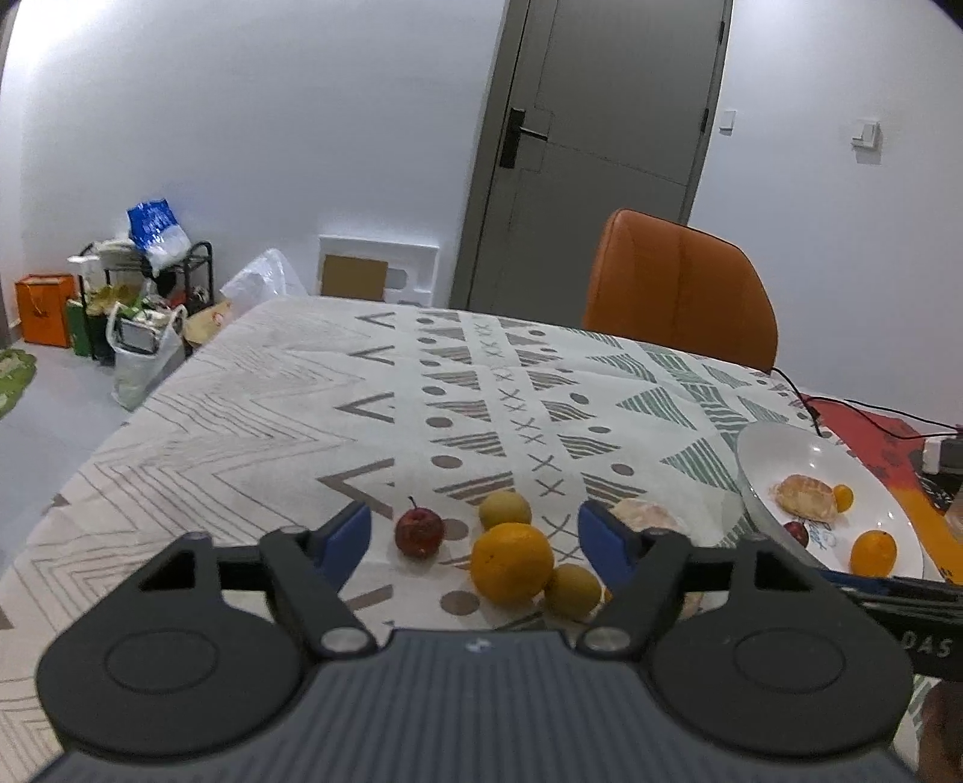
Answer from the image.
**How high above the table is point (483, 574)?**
1.8 cm

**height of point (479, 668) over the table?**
11.7 cm

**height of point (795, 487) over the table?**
1.6 cm

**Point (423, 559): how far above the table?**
0.0 cm

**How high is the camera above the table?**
17.5 cm

